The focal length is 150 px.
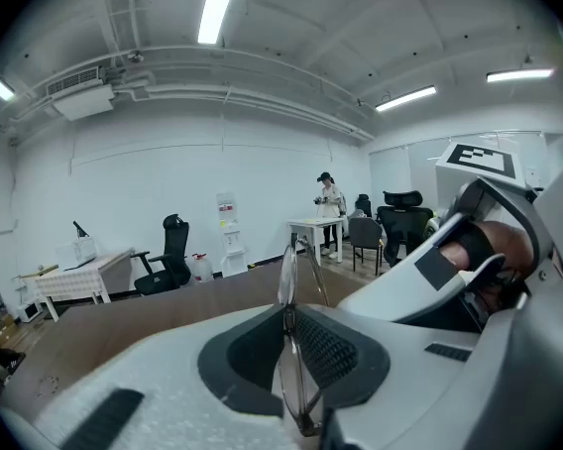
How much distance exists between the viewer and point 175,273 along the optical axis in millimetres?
1351

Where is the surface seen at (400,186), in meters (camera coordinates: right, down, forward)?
(2.925, -0.969, 3.044)

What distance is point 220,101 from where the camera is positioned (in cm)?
204.2

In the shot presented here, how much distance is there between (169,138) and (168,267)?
6.083 feet

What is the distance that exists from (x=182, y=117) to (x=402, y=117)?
4628 mm

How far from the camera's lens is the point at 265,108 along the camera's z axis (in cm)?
209.7

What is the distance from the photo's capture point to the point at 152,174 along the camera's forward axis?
1.686m

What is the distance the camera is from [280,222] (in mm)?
2685

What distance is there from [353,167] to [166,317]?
4450mm

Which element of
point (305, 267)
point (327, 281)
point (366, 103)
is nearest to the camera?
point (327, 281)

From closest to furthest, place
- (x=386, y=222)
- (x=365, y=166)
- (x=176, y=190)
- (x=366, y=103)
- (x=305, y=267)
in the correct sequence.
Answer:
(x=305, y=267), (x=386, y=222), (x=176, y=190), (x=366, y=103), (x=365, y=166)

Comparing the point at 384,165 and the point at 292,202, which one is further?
the point at 384,165

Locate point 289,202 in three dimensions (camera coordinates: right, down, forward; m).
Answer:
(0.155, -0.416, 2.763)

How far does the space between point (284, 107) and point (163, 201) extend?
2.359 m

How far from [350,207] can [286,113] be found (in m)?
2.627

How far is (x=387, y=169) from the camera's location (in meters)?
3.301

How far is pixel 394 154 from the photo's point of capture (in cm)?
305.2

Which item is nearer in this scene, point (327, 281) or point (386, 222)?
point (327, 281)

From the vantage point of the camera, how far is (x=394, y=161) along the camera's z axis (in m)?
3.092

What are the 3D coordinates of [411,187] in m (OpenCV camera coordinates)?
(3.057, -0.909, 2.806)

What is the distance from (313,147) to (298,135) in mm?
421

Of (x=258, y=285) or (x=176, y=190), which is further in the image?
(x=176, y=190)

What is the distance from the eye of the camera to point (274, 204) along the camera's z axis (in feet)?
8.563
